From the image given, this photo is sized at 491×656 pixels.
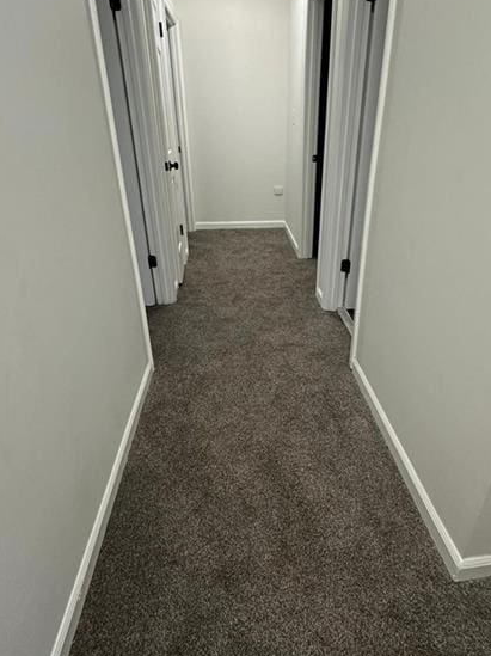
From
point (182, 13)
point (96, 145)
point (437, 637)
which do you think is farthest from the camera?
point (182, 13)

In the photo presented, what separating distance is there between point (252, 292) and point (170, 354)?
954mm

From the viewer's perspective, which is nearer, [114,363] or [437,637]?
[437,637]

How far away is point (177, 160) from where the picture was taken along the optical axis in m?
3.15

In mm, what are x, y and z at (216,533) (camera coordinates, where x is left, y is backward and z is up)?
(92, -1386, -686)

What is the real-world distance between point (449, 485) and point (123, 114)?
238 cm

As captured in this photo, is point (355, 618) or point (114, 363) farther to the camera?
point (114, 363)

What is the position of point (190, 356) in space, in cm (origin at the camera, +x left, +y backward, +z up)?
(31, -228, -15)

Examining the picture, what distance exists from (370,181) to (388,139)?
0.21m

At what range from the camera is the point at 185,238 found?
11.7ft

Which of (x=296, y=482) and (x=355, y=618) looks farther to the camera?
(x=296, y=482)

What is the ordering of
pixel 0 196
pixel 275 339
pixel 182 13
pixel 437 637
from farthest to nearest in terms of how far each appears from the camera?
pixel 182 13
pixel 275 339
pixel 437 637
pixel 0 196

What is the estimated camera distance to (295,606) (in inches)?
46.7

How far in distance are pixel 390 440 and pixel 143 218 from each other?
6.33 feet

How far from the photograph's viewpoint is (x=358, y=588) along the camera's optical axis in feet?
3.99

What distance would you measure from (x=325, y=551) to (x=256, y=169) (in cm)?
379

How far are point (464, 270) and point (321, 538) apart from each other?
0.98 metres

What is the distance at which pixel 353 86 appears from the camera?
196 cm

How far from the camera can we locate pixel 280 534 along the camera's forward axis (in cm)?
137

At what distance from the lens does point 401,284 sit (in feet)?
4.65

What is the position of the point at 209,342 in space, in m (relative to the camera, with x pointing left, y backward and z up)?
(0.22, -2.40, -0.07)

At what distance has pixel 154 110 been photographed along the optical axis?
7.36ft

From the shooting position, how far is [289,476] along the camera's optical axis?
1.56 meters
